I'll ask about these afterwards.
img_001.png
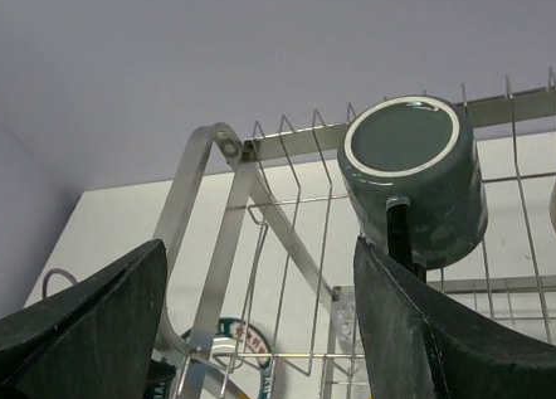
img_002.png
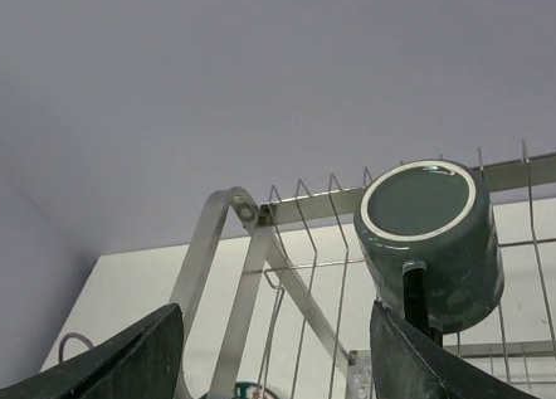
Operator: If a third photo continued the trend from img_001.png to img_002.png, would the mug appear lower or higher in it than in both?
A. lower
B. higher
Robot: A. lower
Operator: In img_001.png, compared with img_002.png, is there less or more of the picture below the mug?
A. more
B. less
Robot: A. more
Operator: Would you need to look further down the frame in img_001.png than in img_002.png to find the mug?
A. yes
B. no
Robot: B. no
